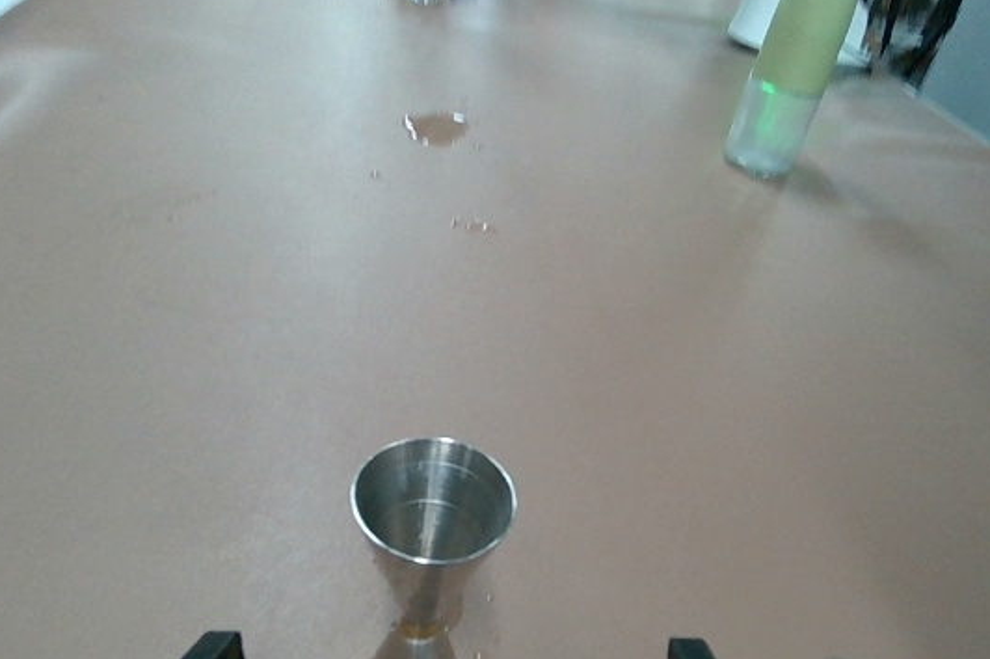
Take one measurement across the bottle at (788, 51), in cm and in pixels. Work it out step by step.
Physical size: about 7.0 cm
Opposite edges: (763, 41), (832, 69)
Size in the image = sqrt((832 - 763)^2 + (69 - 41)^2) = 74 px
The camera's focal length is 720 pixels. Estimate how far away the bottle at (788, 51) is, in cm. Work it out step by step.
Depth = focal length * physical size / size in the image = 720 * 7.0 / 74 = 68.1 cm
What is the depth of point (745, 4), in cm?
109.9
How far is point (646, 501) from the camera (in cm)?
38.2
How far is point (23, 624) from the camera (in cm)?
28.4
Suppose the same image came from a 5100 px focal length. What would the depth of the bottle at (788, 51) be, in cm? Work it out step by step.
Depth = focal length * physical size / size in the image = 5100 * 7.0 / 74 = 482.4 cm
